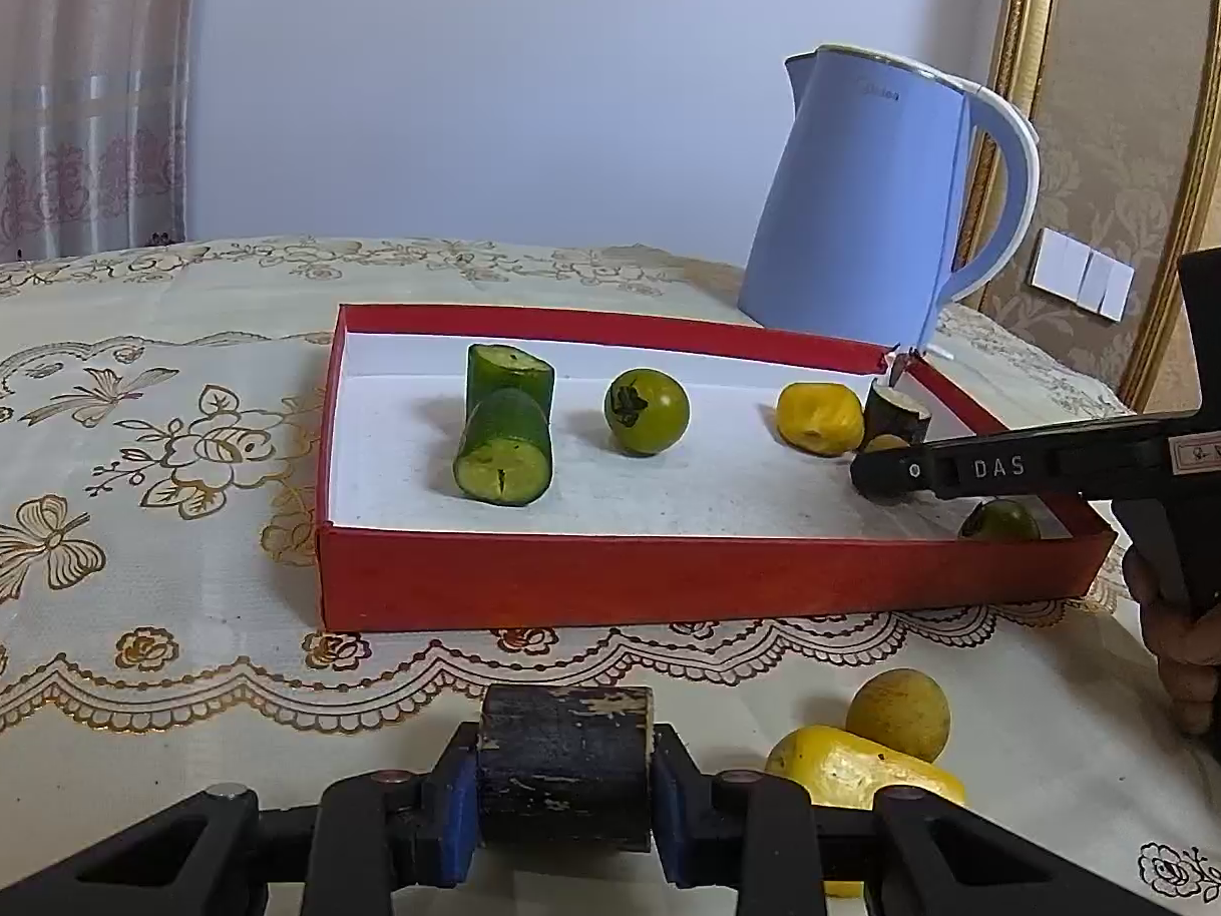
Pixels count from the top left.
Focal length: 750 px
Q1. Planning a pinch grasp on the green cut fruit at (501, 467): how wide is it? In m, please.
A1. It's about 0.030m across.

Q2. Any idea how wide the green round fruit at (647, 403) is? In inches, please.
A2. Roughly 1.3in.

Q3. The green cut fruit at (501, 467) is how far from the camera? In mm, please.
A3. The green cut fruit at (501, 467) sits about 245mm away.

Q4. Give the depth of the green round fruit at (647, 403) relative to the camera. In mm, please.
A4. Estimated at 285mm.

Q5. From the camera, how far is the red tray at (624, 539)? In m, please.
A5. Approximately 0.198m.

